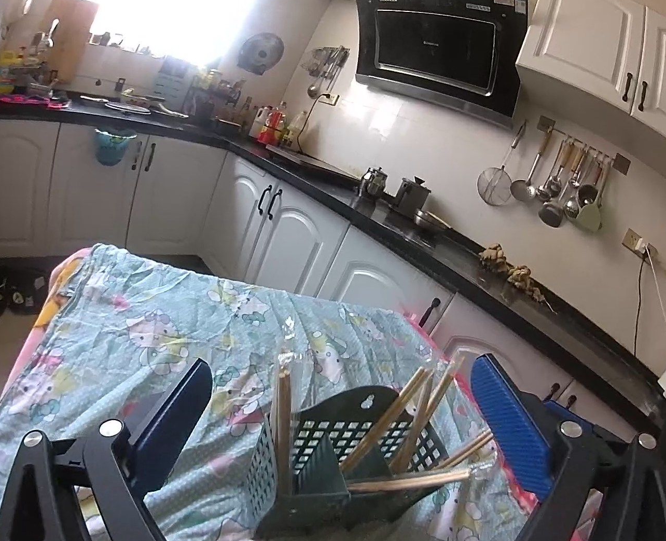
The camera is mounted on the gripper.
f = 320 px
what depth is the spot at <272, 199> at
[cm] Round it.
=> 121
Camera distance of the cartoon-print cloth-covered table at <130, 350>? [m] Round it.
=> 0.35
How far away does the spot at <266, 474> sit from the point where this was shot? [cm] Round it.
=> 21
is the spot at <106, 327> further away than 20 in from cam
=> No.
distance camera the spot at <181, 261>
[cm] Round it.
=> 152
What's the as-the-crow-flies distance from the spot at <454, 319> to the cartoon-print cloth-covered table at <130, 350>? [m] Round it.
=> 0.72
